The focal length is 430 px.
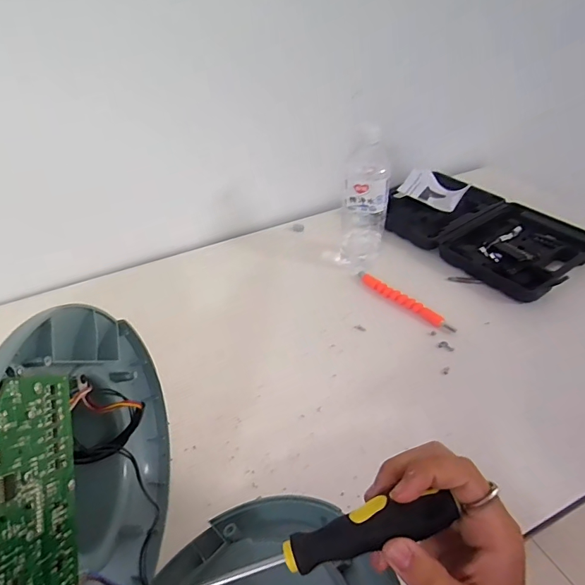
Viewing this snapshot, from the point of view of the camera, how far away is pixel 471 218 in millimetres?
741

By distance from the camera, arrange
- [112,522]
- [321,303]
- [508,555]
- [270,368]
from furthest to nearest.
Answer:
[321,303]
[270,368]
[112,522]
[508,555]

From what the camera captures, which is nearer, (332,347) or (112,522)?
(112,522)

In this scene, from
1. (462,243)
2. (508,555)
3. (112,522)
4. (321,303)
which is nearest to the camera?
(508,555)

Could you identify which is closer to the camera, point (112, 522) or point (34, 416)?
point (34, 416)

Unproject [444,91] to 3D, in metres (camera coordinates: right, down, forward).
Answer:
(0.344, -0.453, 1.025)

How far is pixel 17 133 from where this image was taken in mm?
831

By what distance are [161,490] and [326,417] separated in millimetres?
191

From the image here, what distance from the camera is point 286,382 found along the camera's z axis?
525mm

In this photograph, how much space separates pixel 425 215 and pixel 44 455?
66.7 cm

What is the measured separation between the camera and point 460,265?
0.673m

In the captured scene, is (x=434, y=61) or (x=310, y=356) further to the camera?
(x=434, y=61)

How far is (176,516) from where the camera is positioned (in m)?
0.395

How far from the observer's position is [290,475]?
1.411ft

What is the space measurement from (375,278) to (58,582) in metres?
0.519

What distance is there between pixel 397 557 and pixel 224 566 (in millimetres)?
165

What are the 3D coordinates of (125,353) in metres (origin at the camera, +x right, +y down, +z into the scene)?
(-0.157, 0.057, 0.402)

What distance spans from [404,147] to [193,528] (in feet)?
3.259

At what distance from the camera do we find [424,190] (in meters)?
0.781

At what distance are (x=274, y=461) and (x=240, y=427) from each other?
0.058 metres

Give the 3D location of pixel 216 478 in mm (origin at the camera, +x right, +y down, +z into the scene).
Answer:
(-77, 190, 427)

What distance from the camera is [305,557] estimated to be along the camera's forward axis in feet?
0.793

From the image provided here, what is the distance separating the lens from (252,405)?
1.640 feet
